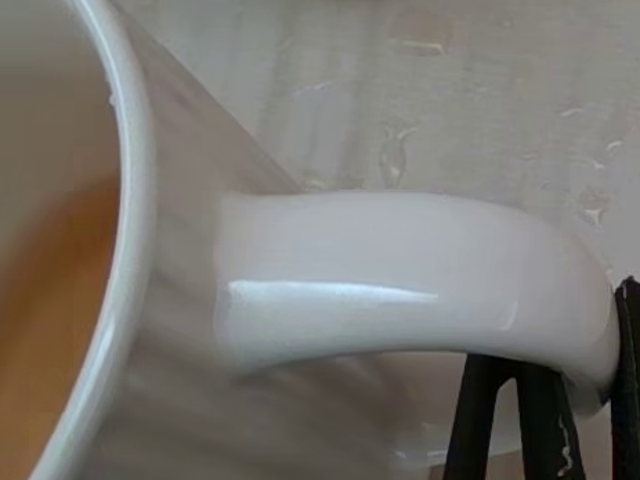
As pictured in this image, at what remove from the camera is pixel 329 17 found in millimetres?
200

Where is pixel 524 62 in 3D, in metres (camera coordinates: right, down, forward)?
(0.041, -0.036, 0.180)

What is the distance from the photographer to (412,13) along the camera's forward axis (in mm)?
193

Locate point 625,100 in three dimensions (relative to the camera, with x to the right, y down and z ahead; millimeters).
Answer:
(59, -28, 170)

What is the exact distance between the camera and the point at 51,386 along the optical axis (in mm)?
170

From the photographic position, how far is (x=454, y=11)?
18.9 cm

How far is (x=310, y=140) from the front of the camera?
192 mm

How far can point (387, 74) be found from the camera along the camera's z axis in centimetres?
19.1

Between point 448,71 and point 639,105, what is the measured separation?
0.131ft

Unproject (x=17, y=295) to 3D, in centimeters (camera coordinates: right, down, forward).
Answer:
(-5.3, 1.1, 17.5)

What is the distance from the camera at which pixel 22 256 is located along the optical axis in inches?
6.79

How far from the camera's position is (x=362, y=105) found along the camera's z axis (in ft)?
0.625

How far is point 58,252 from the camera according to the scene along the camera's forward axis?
0.564 ft
